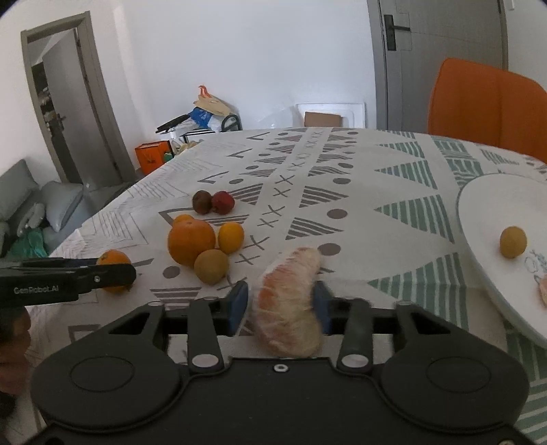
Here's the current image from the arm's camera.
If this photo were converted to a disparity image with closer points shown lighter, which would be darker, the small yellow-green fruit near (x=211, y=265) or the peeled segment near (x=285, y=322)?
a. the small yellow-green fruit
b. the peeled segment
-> a
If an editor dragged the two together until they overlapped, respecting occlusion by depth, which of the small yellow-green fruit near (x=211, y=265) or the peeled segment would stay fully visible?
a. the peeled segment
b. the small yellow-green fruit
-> a
